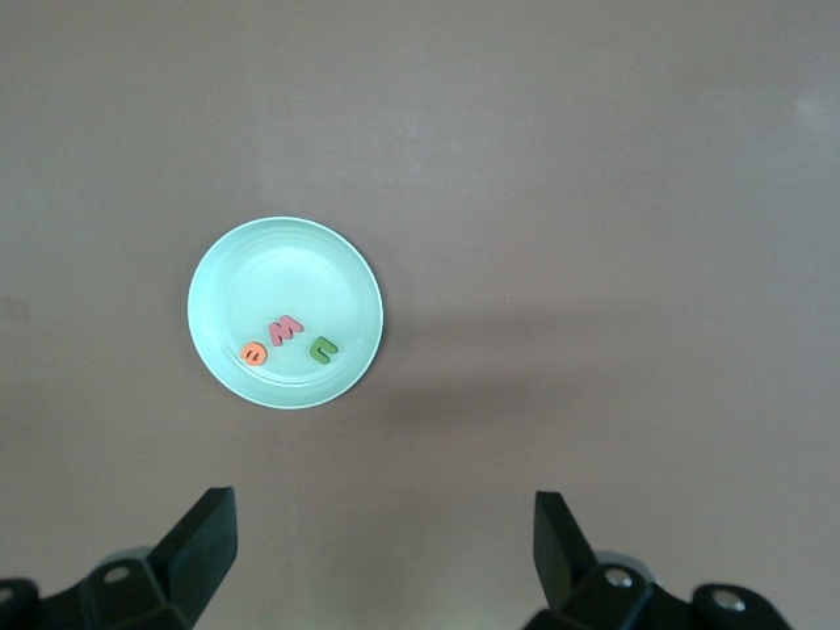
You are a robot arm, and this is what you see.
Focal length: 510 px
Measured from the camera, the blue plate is 534 mm away.
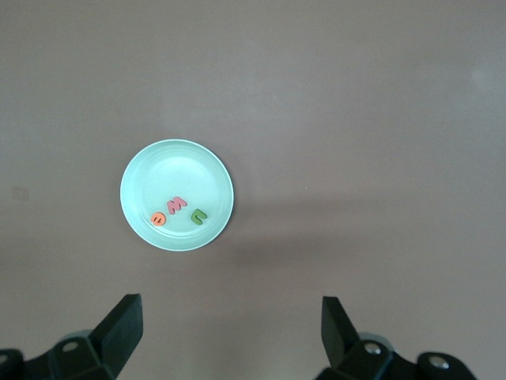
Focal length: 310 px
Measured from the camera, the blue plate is 554 mm away.
